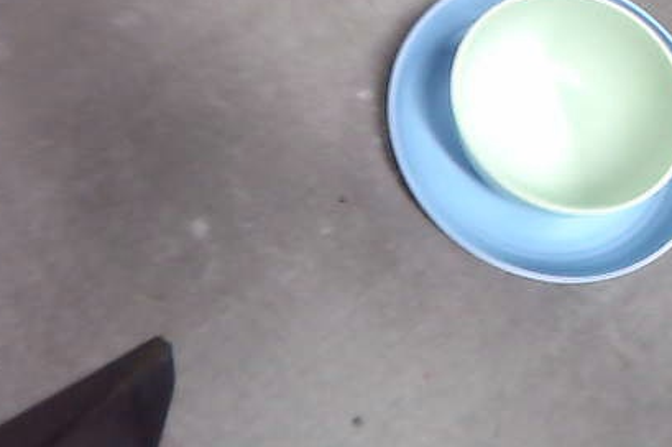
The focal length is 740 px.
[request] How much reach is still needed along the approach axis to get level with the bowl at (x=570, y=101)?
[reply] Approx. 35.5 cm
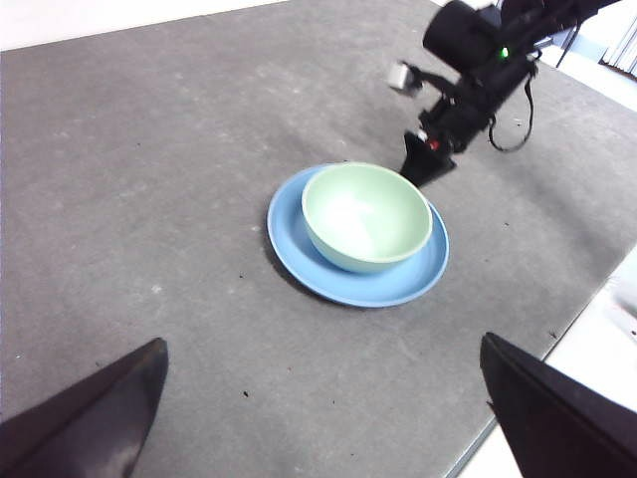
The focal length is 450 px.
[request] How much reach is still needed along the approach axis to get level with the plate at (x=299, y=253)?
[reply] Approx. 34.1 cm
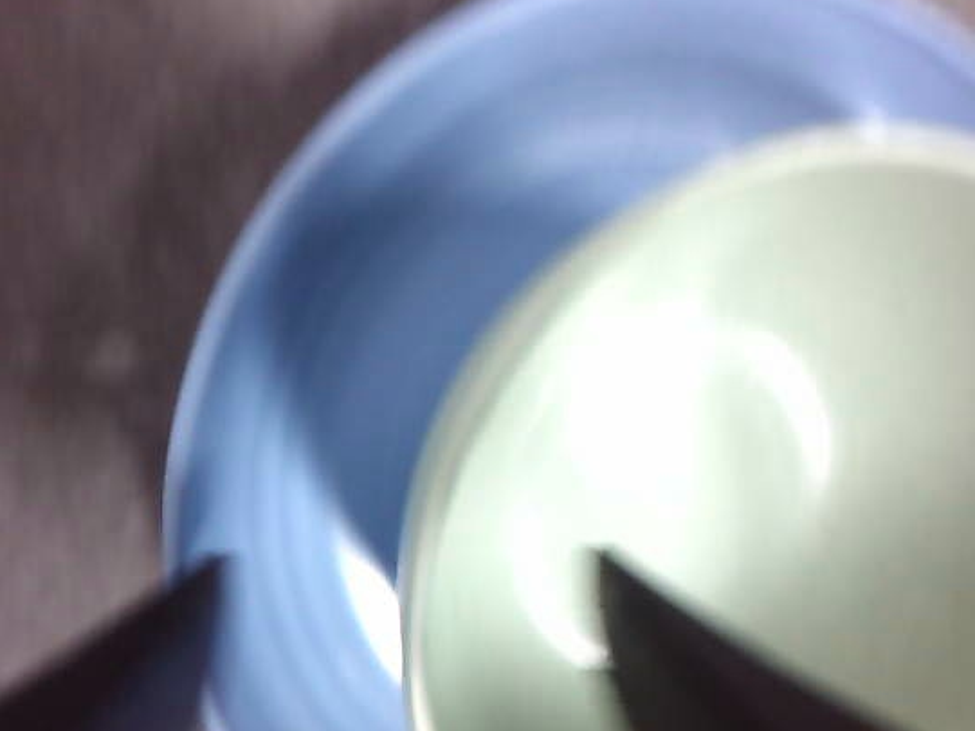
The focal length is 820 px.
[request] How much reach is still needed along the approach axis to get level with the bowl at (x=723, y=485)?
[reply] Approx. 5.5 cm
